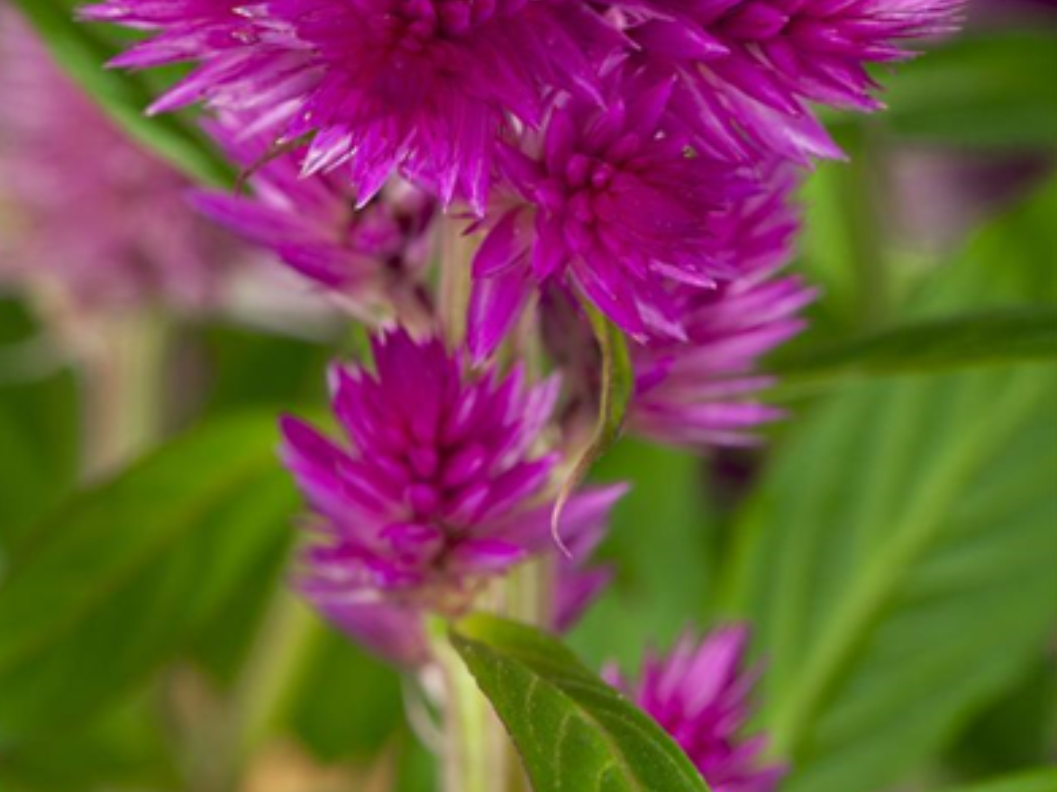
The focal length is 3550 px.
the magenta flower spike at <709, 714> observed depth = 28.6 centimeters.
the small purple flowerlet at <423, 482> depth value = 27.3 centimeters.
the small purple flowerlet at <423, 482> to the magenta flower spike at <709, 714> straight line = 3.4 centimeters.
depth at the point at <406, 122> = 25.5 centimeters.
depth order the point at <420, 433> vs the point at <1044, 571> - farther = The point at <1044, 571>.
